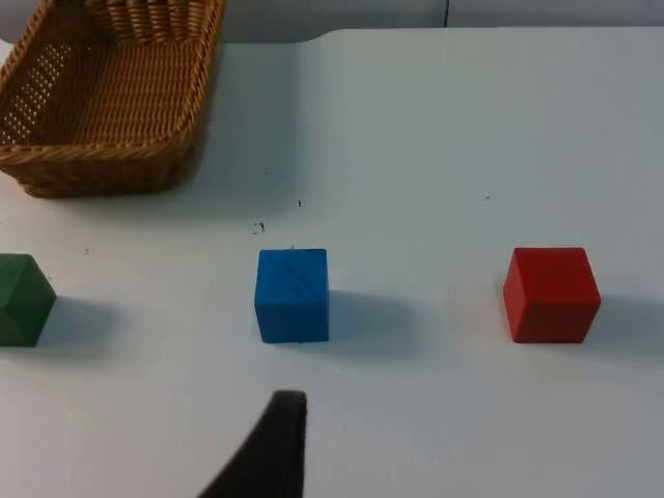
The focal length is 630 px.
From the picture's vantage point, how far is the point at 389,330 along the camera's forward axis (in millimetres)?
468

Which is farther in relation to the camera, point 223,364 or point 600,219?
point 600,219

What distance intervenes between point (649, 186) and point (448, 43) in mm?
287

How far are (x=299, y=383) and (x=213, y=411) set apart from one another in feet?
0.200

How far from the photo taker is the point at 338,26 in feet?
2.573

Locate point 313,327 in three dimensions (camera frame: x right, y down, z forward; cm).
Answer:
(-1.2, 4.3, 44.8)

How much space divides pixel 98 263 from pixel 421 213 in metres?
0.274

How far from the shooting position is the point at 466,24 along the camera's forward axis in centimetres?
77.2

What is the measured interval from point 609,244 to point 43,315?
447 millimetres

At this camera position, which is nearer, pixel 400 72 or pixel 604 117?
pixel 604 117

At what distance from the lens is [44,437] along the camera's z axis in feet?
1.386

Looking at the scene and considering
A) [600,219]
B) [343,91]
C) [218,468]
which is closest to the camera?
[218,468]

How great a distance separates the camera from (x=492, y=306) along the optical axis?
0.479 meters

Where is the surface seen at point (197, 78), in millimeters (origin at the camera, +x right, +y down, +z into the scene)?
(-121, -172, 577)

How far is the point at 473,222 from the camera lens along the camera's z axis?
537mm

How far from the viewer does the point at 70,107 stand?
0.653 metres

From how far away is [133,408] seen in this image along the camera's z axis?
43.4cm

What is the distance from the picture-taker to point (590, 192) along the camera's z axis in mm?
557

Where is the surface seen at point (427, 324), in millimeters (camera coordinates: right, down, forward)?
(72, 43, 471)

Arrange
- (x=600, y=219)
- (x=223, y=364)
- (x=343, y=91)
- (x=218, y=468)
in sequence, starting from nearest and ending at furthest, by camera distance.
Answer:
(x=218, y=468) < (x=223, y=364) < (x=600, y=219) < (x=343, y=91)

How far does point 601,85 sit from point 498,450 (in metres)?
0.434

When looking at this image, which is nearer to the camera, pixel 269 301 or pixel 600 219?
pixel 269 301

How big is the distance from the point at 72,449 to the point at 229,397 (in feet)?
0.345
